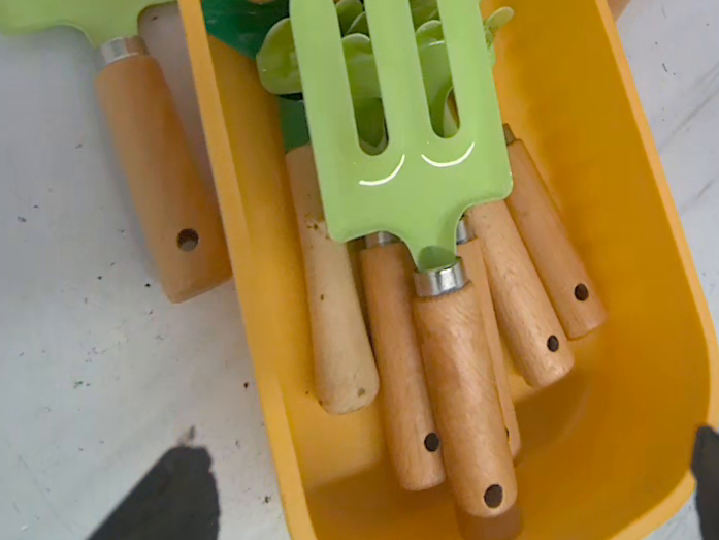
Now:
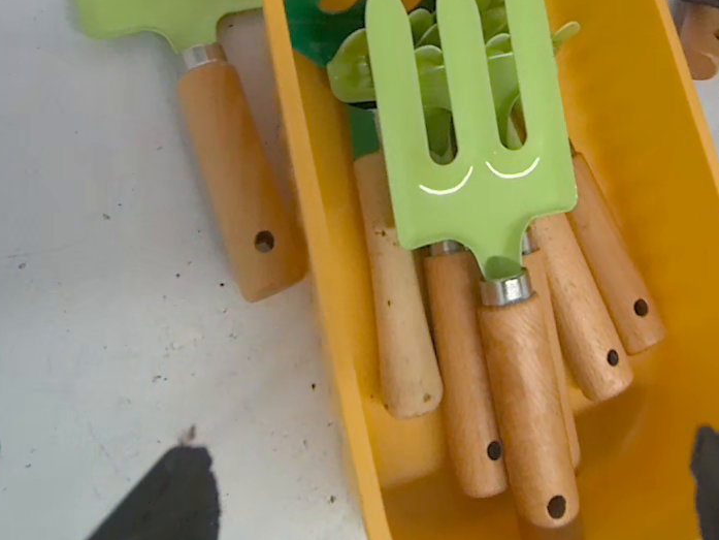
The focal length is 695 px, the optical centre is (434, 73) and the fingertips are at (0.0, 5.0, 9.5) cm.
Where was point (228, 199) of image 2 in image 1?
[150, 197]
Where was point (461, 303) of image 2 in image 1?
[396, 295]
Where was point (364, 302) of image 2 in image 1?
[296, 297]
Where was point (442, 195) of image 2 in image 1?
[373, 186]
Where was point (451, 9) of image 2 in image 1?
out of view
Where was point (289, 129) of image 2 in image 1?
[206, 123]
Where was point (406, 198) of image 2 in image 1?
[337, 190]
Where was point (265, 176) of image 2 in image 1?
[189, 172]
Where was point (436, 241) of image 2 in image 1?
[370, 232]
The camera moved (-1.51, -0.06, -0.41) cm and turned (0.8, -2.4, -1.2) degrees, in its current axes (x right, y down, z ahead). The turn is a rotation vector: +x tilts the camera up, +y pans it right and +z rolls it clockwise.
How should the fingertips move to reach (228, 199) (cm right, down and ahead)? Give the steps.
In image 1: (150, 197)
Lens distortion: small
Corrected for the turn = (150, 197) rotated by (-0.8, 2.4, 1.2) degrees = (180, 199)
Disparity in x = 180 - 228 = -48 px
Pixels from centre = 180 - 434 = -254 px
Depth = (focal length * move right - pixels from centre * move ahead) / disparity = (695 * (-1.51) - (-254) * (-0.41)) / (-48) = (-1049.45 - 104.14) / (-48) = -1153.59 / (-48) = 24.0 cm
Right of the camera ~ -7.1 cm
Down from the camera ~ 4.1 cm
Offset = (right, down, depth) - fingertips = (-7.1, 4.1, 24.0) - (0.0, 5.0, 9.5) = (-7.1, -0.9, 14.5) cm
Between the fingers? no
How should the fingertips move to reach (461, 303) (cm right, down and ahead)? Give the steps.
In image 1: (396, 295)
Lens distortion: small
Corrected for the turn = (396, 295) rotated by (-0.8, 2.4, 1.2) degrees = (420, 305)
Disparity in x = 420 - 461 = -41 px
Pixels from centre = 420 - 434 = -14 px
Depth = (focal length * move right - pixels from centre * move ahead) / disparity = (695 * (-1.51) - (-14) * (-0.41)) / (-41) = (-1049.45 - 5.74) / (-41) = -1055.19 / (-41) = 25.7 cm
Right of the camera ~ 1.0 cm
Down from the camera ~ 7.9 cm
Offset = (right, down, depth) - fingertips = (1.0, 7.9, 25.7) - (0.0, 5.0, 9.5) = (1.0, 2.9, 16.2) cm
Between the fingers? no
